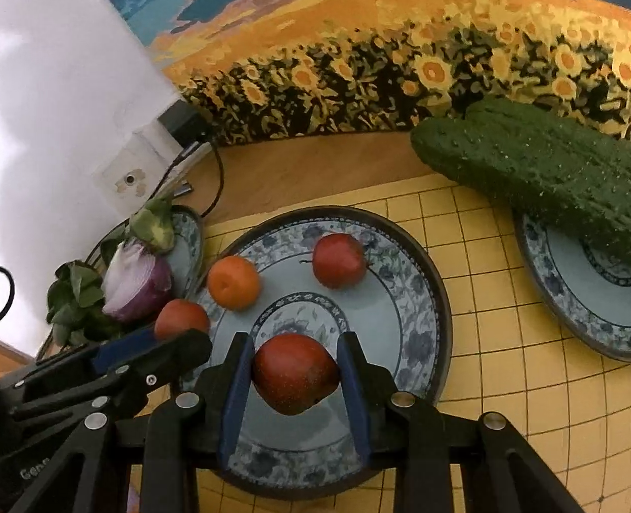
[request] I'm trying to figure out if pixel (69, 195) or pixel (132, 340) is closer to the camera. Which?
[reply] pixel (132, 340)
[request] Find the distance between pixel (385, 440) and the camera. [cm] Number only.
[reply] 6.7
[request] Distance of pixel (90, 416) from the lens, in cm? Number only.
[reply] 6.0
[request] Along the optical axis, what's the offset from pixel (465, 183) to pixel (70, 176), in cm? Number only.
[reply] 13.1
